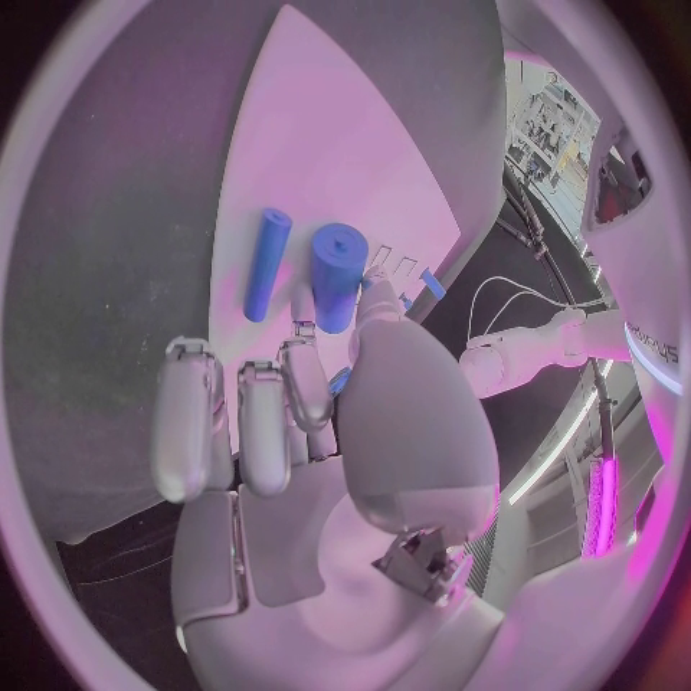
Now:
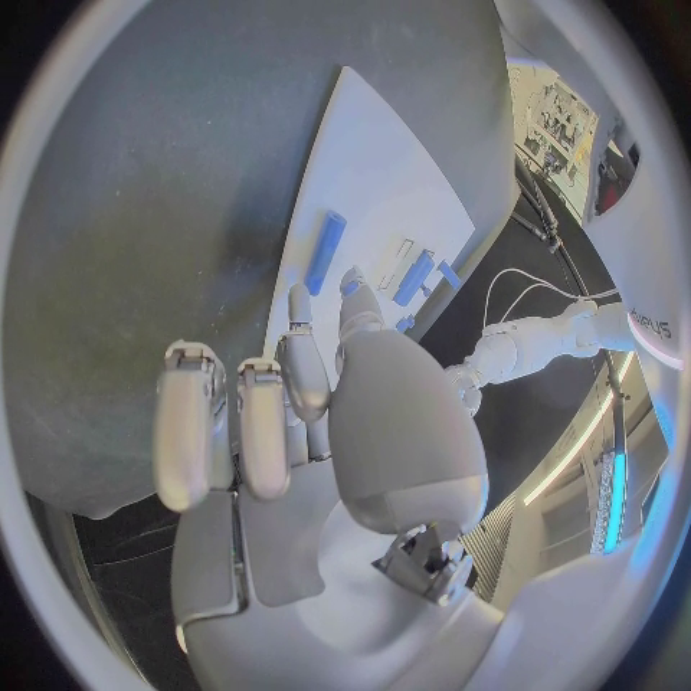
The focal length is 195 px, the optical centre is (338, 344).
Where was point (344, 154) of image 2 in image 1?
[288, 127]
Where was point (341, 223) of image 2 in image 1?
[285, 226]
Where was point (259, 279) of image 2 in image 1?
[186, 306]
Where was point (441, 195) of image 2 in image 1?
[425, 193]
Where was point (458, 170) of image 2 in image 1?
[446, 165]
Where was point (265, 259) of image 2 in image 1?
[189, 281]
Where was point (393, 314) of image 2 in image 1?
hidden
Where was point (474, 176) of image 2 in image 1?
[462, 174]
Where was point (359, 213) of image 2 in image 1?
[316, 212]
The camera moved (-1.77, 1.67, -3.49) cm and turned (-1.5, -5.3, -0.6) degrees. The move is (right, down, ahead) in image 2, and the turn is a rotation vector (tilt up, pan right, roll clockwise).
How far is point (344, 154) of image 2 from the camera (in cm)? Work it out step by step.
Same point in image 1: (288, 127)
Lens distortion: too large to triangulate
Depth: about 9.3 cm
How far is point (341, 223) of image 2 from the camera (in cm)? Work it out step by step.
Same point in image 1: (285, 226)
Lens distortion: too large to triangulate
Depth: about 11.1 cm
